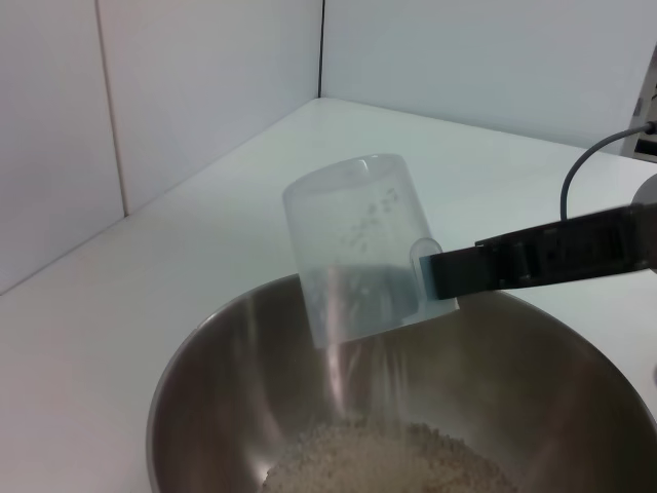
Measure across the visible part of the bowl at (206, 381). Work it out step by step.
True span ≈ 21.9 cm
Opposite edges: (159, 384), (629, 384)
Apparent span = 629 - 159 = 470 px
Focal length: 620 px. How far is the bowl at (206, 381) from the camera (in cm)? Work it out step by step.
Depth = focal length · true span / apparent span = 620 · 21.9 / 470 = 28.9 cm
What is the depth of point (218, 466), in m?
0.316
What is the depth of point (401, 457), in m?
0.359
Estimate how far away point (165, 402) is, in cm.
27.6
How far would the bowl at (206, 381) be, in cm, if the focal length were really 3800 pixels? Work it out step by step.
Depth = focal length · true span / apparent span = 3800 · 21.9 / 470 = 177.1 cm
